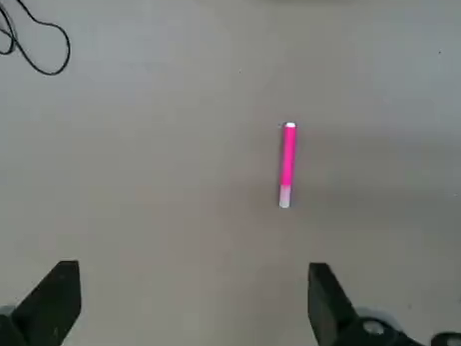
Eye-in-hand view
(1) Quick one: lateral offset from the jaws to the small pink marker pen at [289, 127]? A rough figure will do.
Solution: right: 11 cm
(2) How much approach distance remains between the fingertips and the small pink marker pen at [289, 127]? A rough figure will do.
Solution: 43 cm
(3) up or down, tool frame, gripper line to the small pink marker pen at [289, 127], how far
A rough figure will do.
Solution: up: 2 cm
